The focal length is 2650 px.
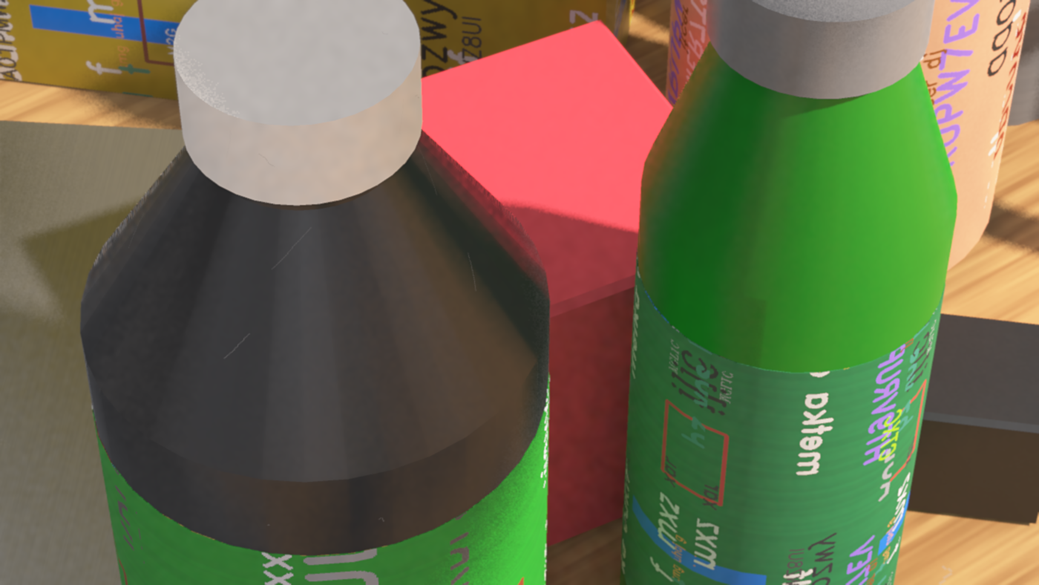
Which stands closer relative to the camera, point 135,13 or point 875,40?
point 875,40

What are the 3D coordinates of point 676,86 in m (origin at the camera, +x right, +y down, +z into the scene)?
(0.029, -0.038, 0.485)

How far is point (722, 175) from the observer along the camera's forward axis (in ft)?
1.175

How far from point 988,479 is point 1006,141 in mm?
100

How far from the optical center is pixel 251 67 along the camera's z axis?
0.319 m

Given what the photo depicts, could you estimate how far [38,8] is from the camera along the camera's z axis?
526 millimetres

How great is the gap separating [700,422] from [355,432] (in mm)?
71

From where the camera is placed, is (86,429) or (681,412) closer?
(681,412)

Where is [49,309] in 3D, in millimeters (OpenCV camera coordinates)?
(-85, 3, 480)

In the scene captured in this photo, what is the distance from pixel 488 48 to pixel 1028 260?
111 mm

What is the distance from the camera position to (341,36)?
32.3 cm

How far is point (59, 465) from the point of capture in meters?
0.455

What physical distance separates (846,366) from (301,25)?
97 mm

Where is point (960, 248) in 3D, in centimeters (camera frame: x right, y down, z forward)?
(8.3, -0.8, 49.6)

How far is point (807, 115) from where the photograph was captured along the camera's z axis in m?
0.349

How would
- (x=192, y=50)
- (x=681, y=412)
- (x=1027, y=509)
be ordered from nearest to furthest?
(x=192, y=50) < (x=681, y=412) < (x=1027, y=509)

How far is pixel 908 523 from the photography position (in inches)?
18.20

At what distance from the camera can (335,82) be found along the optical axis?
1.040 feet

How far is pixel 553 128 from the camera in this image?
1.456 feet

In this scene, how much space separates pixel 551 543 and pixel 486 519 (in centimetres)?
10.4

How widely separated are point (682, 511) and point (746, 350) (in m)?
0.041

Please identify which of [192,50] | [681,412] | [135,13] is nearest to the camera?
[192,50]

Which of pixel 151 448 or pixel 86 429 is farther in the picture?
pixel 86 429
